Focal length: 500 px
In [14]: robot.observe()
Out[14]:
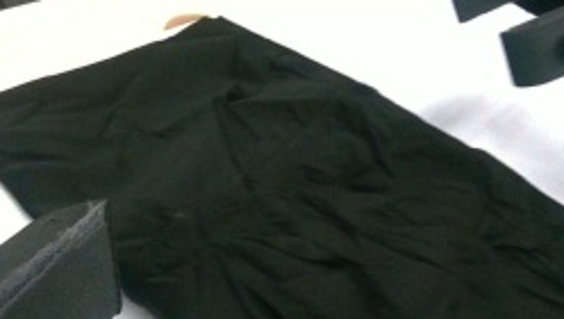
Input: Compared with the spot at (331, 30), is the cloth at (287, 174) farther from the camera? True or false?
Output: false
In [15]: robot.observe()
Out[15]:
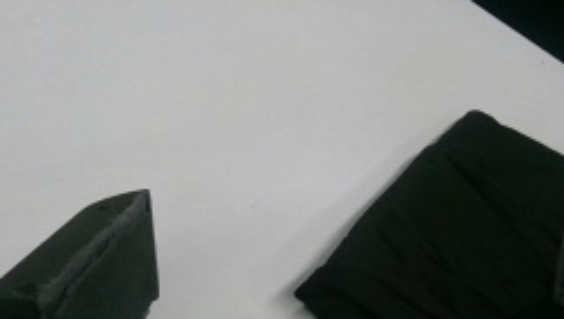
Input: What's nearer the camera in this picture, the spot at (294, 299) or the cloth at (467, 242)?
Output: Looks like the spot at (294, 299).
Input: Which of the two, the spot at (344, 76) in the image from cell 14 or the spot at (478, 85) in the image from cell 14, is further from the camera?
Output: the spot at (478, 85) in the image from cell 14
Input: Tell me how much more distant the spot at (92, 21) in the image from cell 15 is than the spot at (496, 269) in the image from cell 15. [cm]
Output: Approximately 7.0 cm.
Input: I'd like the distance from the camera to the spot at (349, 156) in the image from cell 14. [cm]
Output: The depth is 24.3 cm.
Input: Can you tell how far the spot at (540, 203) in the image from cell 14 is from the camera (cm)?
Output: The spot at (540, 203) in the image from cell 14 sits about 25.2 cm away.
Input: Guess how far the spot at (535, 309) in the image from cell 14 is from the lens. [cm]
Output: Depth: 21.0 cm.
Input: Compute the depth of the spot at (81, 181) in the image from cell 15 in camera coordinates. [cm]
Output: The spot at (81, 181) in the image from cell 15 sits about 20.9 cm away.
